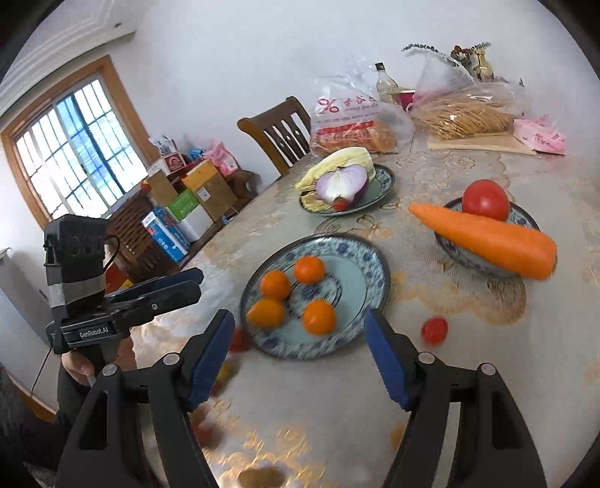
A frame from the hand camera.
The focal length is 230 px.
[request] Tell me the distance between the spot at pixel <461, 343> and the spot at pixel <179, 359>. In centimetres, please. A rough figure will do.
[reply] Approximately 20 cm
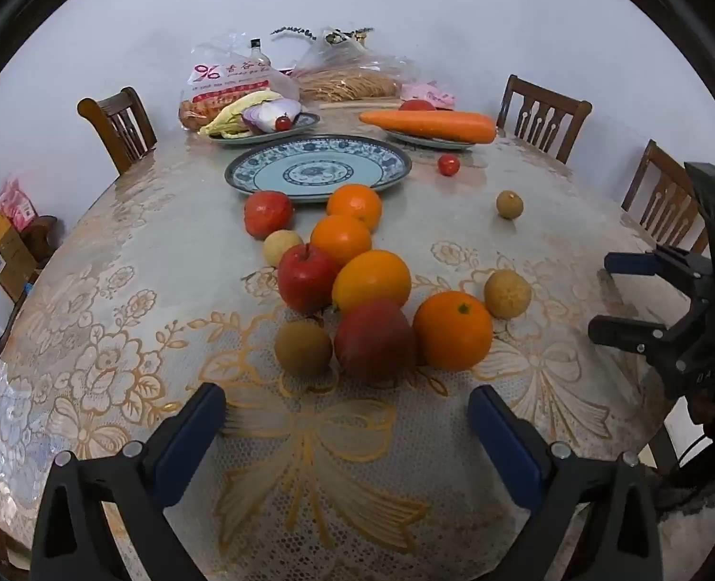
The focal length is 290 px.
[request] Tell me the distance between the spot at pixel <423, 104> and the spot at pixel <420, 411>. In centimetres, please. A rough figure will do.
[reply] Approximately 42 cm
